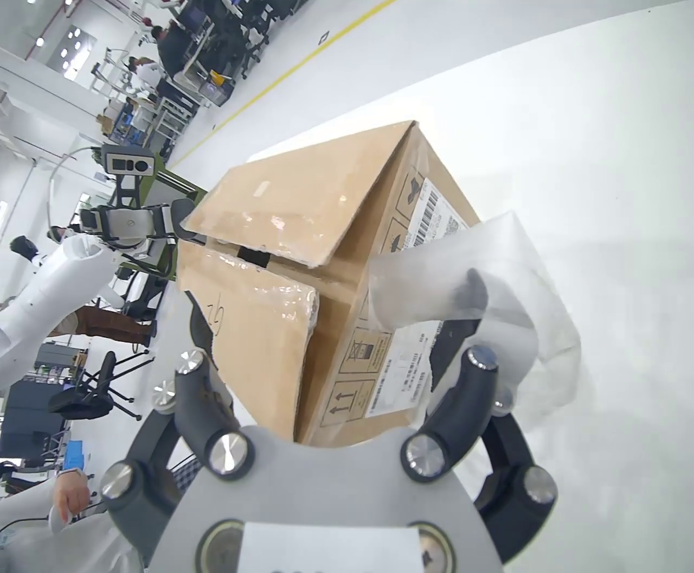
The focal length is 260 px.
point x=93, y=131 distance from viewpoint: 450.2 centimetres
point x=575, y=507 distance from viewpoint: 17.0 centimetres
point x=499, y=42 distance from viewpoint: 106.8 centimetres
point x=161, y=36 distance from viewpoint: 333.9 centimetres
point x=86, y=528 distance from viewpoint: 60.3 centimetres
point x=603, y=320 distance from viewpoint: 18.9 centimetres
